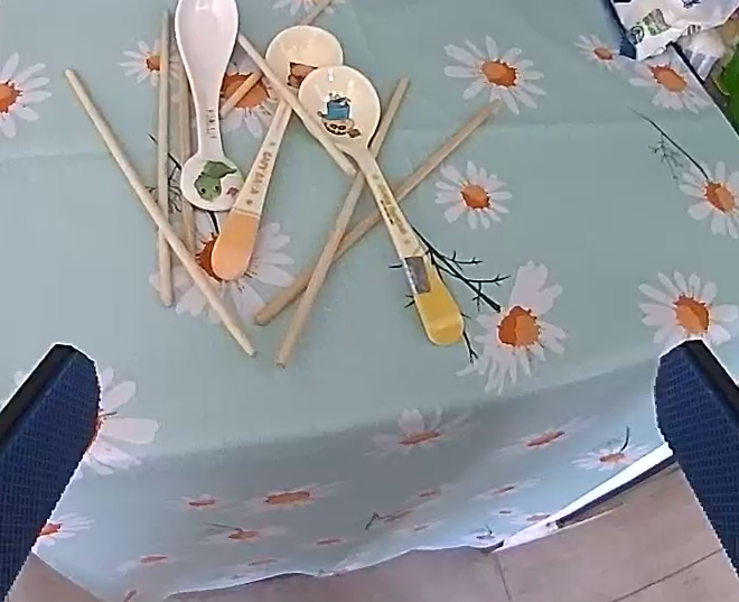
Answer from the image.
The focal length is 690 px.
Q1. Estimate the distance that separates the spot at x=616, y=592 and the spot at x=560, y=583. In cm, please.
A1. 11.4 centimeters

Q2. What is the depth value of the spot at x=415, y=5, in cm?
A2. 42.1 centimeters

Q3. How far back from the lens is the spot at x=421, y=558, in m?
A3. 1.110 meters

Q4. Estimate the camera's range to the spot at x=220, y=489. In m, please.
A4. 0.310 meters

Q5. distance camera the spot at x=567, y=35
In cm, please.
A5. 43.8 centimeters

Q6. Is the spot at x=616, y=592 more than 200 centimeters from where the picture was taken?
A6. no

